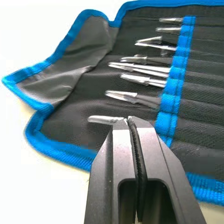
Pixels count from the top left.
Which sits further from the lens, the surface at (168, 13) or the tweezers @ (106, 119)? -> the surface at (168, 13)
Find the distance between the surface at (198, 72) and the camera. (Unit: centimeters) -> about 14.4 cm
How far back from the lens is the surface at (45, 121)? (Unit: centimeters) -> about 13.3 cm
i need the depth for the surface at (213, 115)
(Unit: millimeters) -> about 112 mm
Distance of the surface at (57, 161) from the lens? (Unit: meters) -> about 0.113 m
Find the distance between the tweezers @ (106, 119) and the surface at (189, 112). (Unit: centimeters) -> about 5.4 cm
